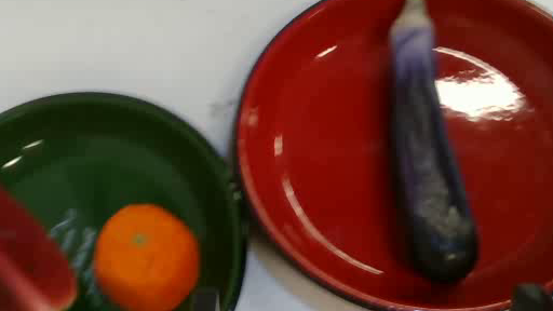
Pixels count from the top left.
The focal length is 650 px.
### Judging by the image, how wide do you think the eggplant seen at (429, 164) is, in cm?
Just about 3.6 cm.

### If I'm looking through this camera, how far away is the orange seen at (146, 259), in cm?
It's 37.9 cm away.

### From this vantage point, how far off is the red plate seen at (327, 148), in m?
0.446 m or so.

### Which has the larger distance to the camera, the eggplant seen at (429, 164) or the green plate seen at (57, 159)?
It would be the green plate.

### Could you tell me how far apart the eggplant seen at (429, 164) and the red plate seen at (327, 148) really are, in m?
I'd say 0.075 m.

